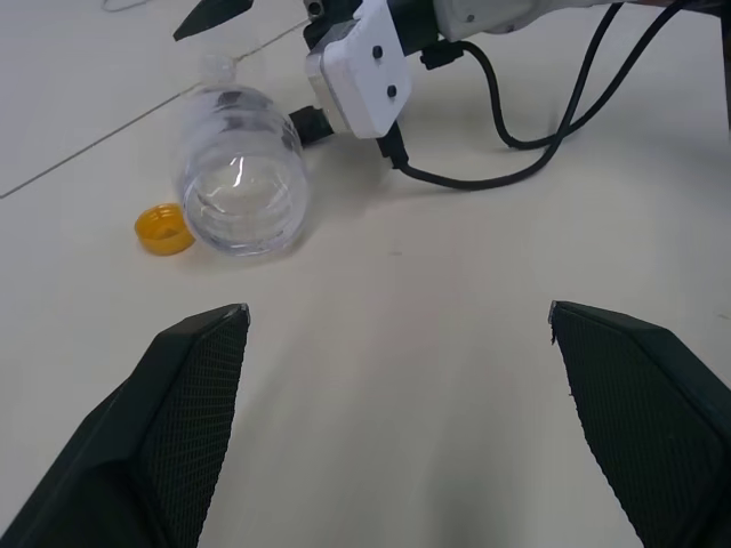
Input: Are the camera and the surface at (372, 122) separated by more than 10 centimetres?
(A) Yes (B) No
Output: A
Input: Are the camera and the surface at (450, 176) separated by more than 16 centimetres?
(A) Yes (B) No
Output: A
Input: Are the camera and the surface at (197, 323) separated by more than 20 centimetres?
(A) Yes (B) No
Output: B
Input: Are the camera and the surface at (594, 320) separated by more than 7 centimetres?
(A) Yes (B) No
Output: A
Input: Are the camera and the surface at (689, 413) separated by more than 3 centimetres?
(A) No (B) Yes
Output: B
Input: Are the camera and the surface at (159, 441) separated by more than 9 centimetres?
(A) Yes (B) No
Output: B
